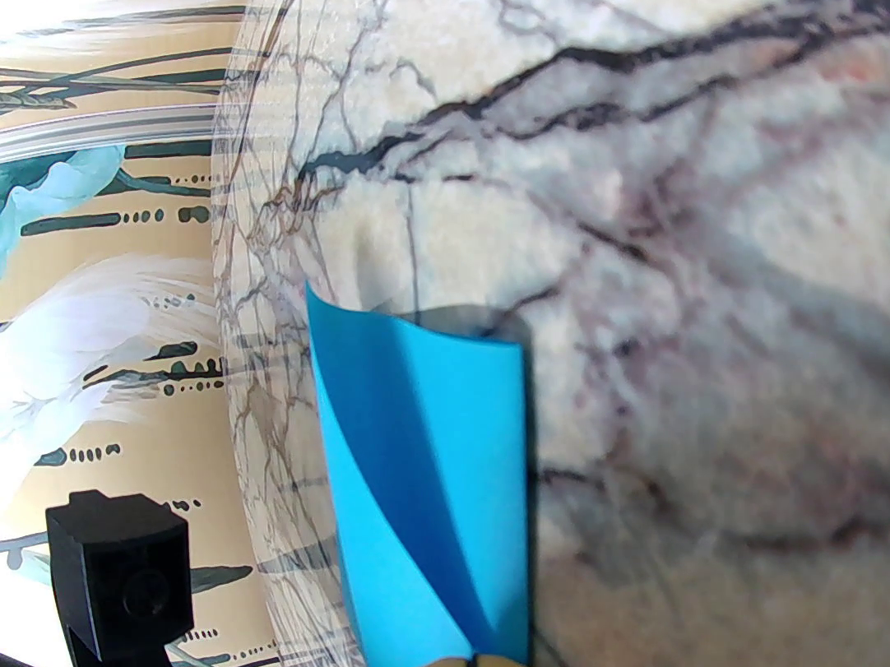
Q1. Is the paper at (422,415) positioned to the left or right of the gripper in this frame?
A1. Left

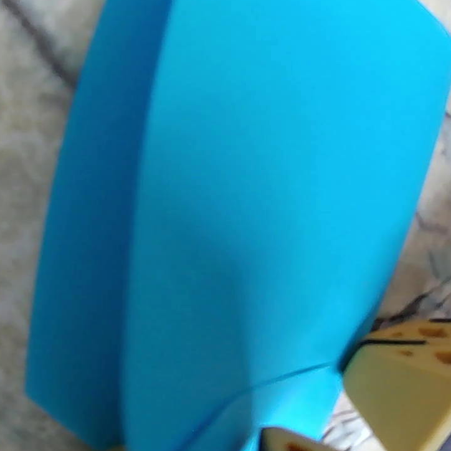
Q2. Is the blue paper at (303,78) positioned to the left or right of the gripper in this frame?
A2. Right

